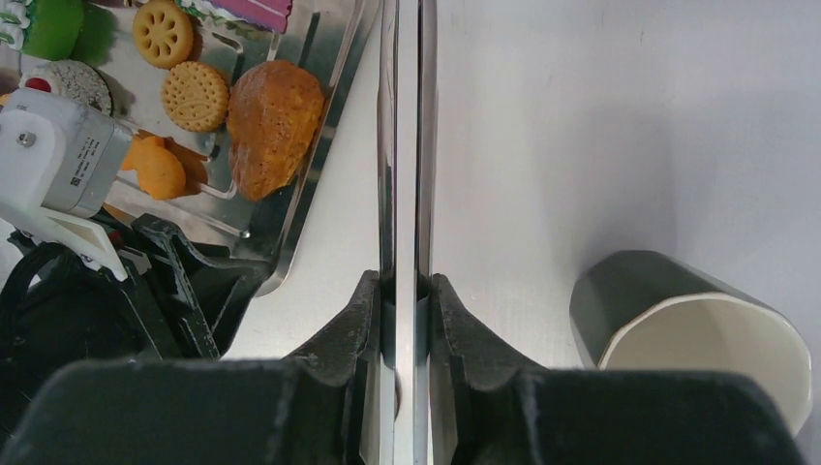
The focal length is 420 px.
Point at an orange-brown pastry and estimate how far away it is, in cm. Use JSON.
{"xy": [278, 99], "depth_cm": 26.7}
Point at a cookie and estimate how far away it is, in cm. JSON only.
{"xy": [195, 89], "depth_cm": 29.1}
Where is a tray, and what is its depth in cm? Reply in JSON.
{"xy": [221, 220], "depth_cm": 31.9}
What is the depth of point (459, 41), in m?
0.265
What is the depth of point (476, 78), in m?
0.268
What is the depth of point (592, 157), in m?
0.265
